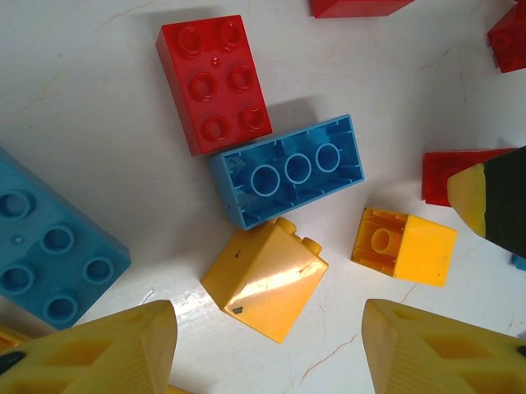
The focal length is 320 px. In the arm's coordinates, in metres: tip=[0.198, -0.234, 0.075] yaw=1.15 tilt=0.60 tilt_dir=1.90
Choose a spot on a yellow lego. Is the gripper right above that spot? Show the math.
Yellow lego: pixel (267, 271)
Where the gripper would land: (231, 285)
Gap right in the image ≈ 0.013 m
Gap up in the image ≈ 0.005 m
Image right, in the arm's axes = (cos(yaw), sin(yaw)) = (cos(1.15), sin(1.15)) = (0.408, 0.913)
Image up, in the arm's axes = (-sin(yaw), cos(yaw)) = (-0.913, 0.408)
Move = gap right · image right + gap up · image up = 0.013 · (0.408, 0.913) + 0.005 · (-0.913, 0.408) = (0.001, 0.014) m
Goal = tip + move = (0.198, -0.234) + (0.001, 0.014) = (0.199, -0.220) m
Distance to move = √(0.001² + 0.014²) = 0.014 m
Lined up (within 0.02 m)? 0.014 < 0.02, so yes
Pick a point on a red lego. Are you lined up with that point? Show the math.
Red lego: pixel (205, 55)
Where the gripper would land: (231, 285)
Gap right in the image ≈ -0.006 m
Gap up in the image ≈ 0.087 m
Image right, in the arm's axes = (cos(yaw), sin(yaw)) = (cos(1.15), sin(1.15)) = (0.408, 0.913)
Image up, in the arm's axes = (-sin(yaw), cos(yaw)) = (-0.913, 0.408)
Move = gap right · image right + gap up · image up = -0.006 · (0.408, 0.913) + 0.087 · (-0.913, 0.408) = (-0.082, 0.030) m
Goal = tip + move = (0.198, -0.234) + (-0.082, 0.030) = (0.116, -0.204) m
Distance to move = √((-0.082)² + 0.030²) = 0.087 m
Lined up (within 0.02 m)? 0.087 ≥ 0.02, so no
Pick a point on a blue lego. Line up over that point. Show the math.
Blue lego: pixel (267, 178)
Where the gripper would land: (231, 285)
Gap right in the image ≈ 0.019 m
Gap up in the image ≈ 0.040 m
Image right, in the arm's axes = (cos(yaw), sin(yaw)) = (cos(1.15), sin(1.15)) = (0.408, 0.913)
Image up, in the arm's axes = (-sin(yaw), cos(yaw)) = (-0.913, 0.408)
Move = gap right · image right + gap up · image up = 0.019 · (0.408, 0.913) + 0.040 · (-0.913, 0.408) = (-0.029, 0.034) m
Goal = tip + move = (0.198, -0.234) + (-0.029, 0.034) = (0.169, -0.200) m
Distance to move = √((-0.029)² + 0.034²) = 0.045 m
Lined up already (within 0.02 m)? 0.045 ≥ 0.02, so no
